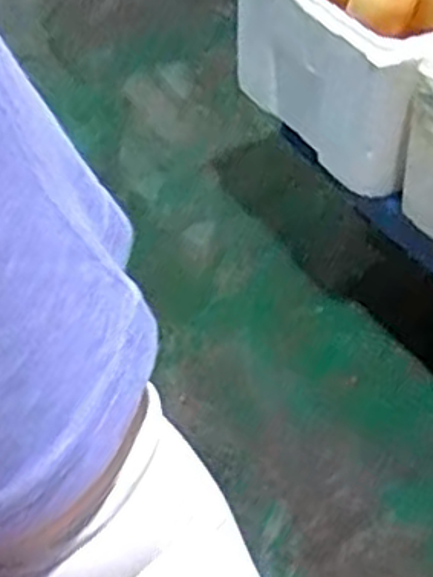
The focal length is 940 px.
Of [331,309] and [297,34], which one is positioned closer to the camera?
[297,34]

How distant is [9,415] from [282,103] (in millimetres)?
905

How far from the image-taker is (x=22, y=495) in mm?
273

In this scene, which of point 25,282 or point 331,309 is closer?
point 25,282

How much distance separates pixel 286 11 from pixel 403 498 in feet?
1.892

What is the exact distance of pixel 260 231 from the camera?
1338mm

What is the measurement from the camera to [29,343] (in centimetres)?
26.5

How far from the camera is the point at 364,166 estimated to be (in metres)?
1.014

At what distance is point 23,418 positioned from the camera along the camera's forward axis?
0.268 m

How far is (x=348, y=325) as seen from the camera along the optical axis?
3.985 ft

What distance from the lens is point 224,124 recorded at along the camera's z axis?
1.631 metres

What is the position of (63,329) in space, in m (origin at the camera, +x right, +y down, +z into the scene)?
(-0.044, 0.012, 0.277)

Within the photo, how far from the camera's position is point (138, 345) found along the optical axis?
11.76 inches

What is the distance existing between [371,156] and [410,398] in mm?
314

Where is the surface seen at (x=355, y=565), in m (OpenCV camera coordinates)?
(0.146, 0.292, 0.970)

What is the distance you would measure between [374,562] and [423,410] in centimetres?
22.3

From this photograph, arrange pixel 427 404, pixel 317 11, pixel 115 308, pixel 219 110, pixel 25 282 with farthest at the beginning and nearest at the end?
pixel 219 110, pixel 427 404, pixel 317 11, pixel 115 308, pixel 25 282

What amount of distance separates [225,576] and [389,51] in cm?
70.4

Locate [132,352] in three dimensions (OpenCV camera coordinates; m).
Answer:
(-0.026, 0.020, 0.296)

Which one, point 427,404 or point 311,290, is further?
point 311,290

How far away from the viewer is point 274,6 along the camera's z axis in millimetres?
1072

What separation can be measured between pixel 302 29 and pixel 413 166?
0.661ft

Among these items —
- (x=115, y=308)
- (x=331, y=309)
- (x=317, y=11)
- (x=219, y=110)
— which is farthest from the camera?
(x=219, y=110)
